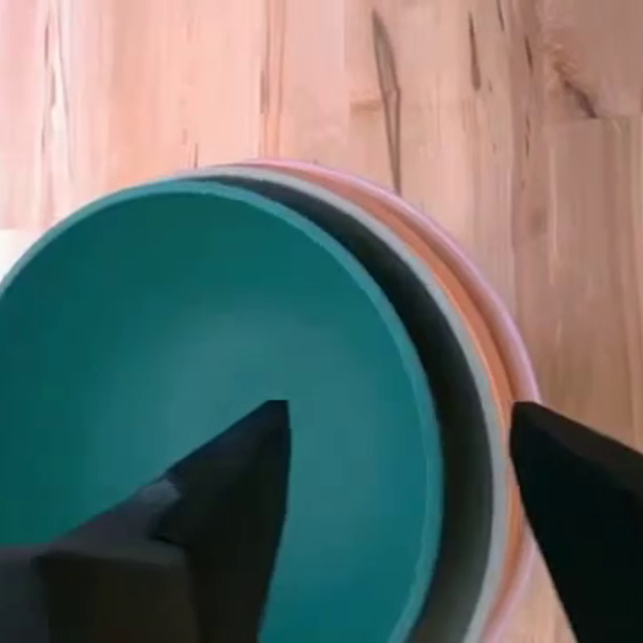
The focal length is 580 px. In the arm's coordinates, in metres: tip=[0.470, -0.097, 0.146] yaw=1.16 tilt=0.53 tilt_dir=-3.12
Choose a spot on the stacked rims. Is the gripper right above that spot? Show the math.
Stacked rims: at (493, 374)
Spot straight below the gripper: (420, 424)
Gap right in the picture ≈ 0.016 m
Gap up in the picture ≈ 0.011 m
Picture right, in the arm's axes = (cos(yaw), sin(yaw)) = (cos(1.16), sin(1.16)) = (0.399, 0.917)
Picture up, in the arm's axes = (-sin(yaw), cos(yaw)) = (-0.917, 0.399)
Move = gap right × picture right + gap up × picture up = 0.016 × (0.399, 0.917) + 0.011 × (-0.917, 0.399) = (-0.004, 0.019) m
Goal = tip + move = (0.470, -0.097) + (-0.004, 0.019) = (0.466, -0.078) m
Distance to move = √((-0.004)² + 0.019²) = 0.019 m
Lined up (within 0.02 m)? 0.019 < 0.02, so yes
